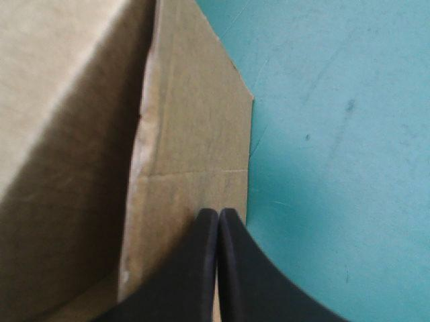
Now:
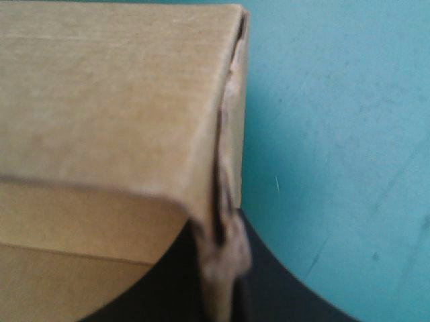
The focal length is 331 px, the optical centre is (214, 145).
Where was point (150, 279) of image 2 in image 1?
on the gripper
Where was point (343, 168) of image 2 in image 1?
[281, 66]
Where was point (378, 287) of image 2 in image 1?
[310, 163]
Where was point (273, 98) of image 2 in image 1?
[227, 14]
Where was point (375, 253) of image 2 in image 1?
[307, 135]
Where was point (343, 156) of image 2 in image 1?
[281, 57]
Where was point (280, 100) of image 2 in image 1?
[232, 15]
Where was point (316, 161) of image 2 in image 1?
[260, 62]
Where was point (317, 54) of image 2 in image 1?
out of view
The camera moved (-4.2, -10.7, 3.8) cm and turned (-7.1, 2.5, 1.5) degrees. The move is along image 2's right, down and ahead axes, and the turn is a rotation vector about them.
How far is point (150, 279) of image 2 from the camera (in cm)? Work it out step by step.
In image 1: it moves with the camera, so can't triangulate
Estimated depth: about 7.5 cm
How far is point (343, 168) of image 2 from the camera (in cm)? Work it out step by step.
In image 1: (281, 66)
Lens distortion: small
Without the rotation = (281, 66) rotated by (7.1, -2.5, -1.5) degrees = (266, 20)
Disparity in y = 20 - 168 = -148 px
Pixels from centre = 20 - 145 = -125 px
Depth = (focal length * move down - pixels from centre * move ahead) / disparity = (331 * (-10.7) - (-125) * 3.8) / (-148) = (-3541.7 - (-475)) / (-148) = -3066.7 / (-148) = 20.7 cm
